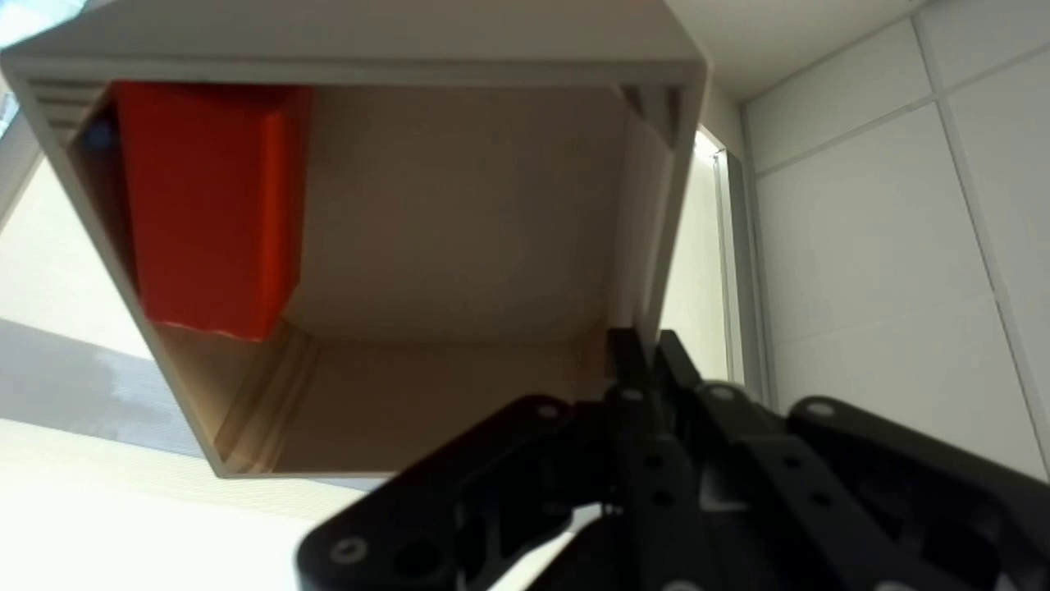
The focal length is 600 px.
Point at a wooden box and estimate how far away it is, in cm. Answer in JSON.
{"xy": [509, 107], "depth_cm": 18.6}
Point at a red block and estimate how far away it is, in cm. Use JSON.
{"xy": [209, 257], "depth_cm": 14.6}
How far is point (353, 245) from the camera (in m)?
0.21
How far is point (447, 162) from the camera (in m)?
0.20
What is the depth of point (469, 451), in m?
0.11
